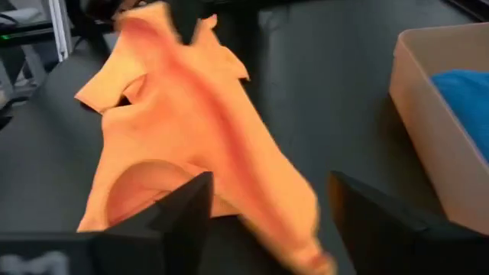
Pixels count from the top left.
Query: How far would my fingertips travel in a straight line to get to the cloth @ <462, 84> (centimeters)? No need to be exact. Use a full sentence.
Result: The cloth @ <462, 84> sits 24 centimeters from the gripper's fingertips.
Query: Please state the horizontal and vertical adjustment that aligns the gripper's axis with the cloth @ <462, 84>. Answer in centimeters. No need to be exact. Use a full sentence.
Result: The alignment correction needed for the cloth @ <462, 84> in the gripper's frame is 20 centimeters to the right and 2 centimeters up.
